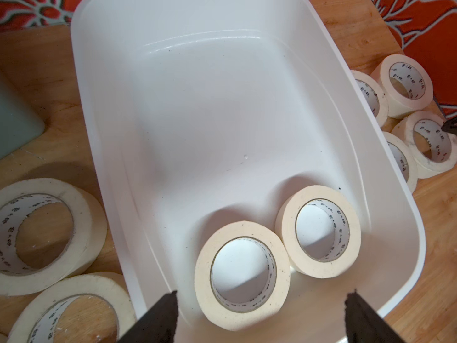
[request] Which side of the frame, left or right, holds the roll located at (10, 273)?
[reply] left
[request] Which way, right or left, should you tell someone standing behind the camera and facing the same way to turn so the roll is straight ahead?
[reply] left
